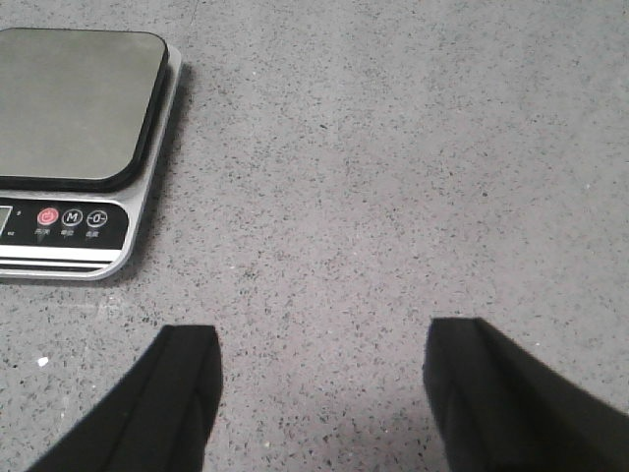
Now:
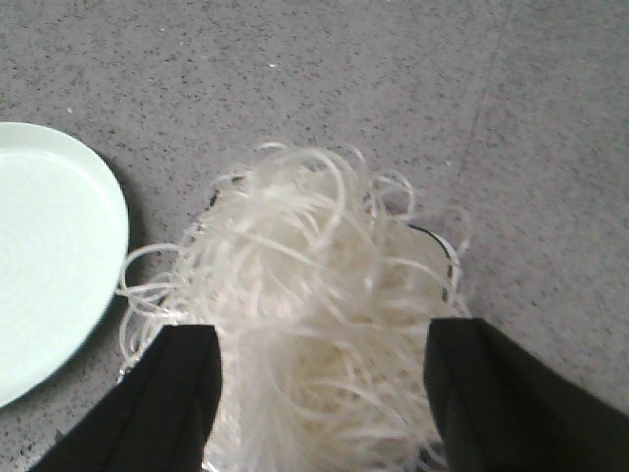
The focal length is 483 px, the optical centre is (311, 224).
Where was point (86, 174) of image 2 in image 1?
out of view
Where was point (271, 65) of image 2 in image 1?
out of view
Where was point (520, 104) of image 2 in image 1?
out of view
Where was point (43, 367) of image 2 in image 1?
out of view
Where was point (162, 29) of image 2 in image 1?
out of view
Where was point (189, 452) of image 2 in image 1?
on the gripper
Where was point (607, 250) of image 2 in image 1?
[297, 44]
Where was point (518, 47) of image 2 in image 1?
out of view
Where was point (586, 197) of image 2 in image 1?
[281, 20]
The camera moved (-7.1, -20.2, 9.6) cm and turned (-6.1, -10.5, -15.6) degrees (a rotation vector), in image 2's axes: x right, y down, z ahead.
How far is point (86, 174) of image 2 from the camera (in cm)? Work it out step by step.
In image 1: out of view, so can't triangulate
Depth ≈ 30.9 cm
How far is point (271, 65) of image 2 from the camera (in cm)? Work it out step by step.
In image 1: out of view, so can't triangulate
Depth ≈ 37.0 cm
